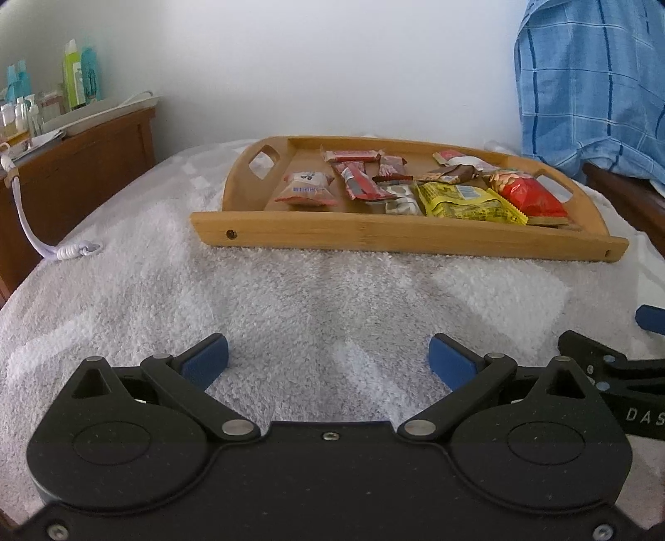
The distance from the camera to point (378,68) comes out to 22 inches.
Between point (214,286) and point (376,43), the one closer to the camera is point (214,286).
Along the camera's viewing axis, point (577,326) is 6 inches out.
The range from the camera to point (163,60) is 20 inches.
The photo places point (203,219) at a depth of 8 inches.
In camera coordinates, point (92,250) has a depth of 9 inches.
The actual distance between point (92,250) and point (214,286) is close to 6 inches.
